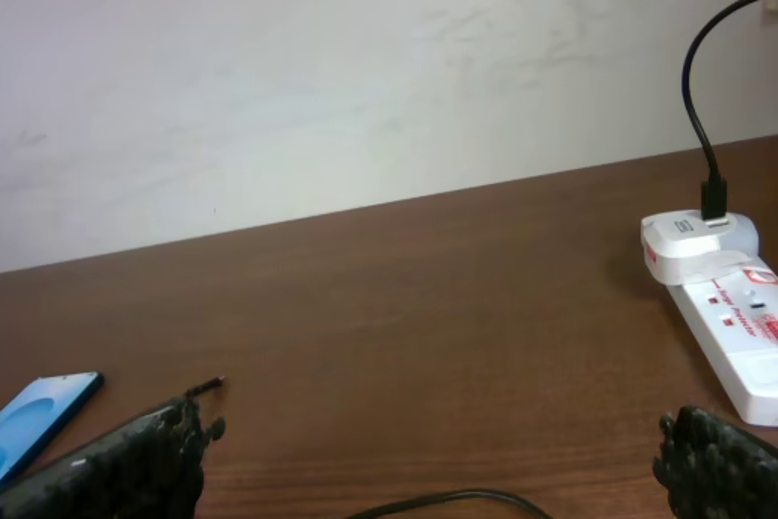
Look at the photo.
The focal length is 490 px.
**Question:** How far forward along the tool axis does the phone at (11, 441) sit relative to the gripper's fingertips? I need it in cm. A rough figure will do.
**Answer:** 20 cm.

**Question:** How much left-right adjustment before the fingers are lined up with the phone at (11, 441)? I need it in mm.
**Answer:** Left: 330 mm.

